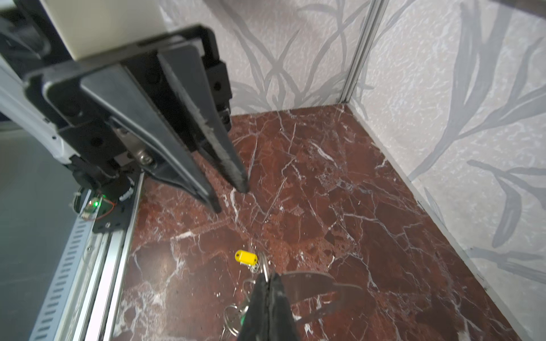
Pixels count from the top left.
distance from camera to the surface at 291,216: 46.9 cm
depth offset the surface at 368,45 relative to the surface at 434,155: 15.0 cm
the surface at 152,222 observed depth: 45.1 cm
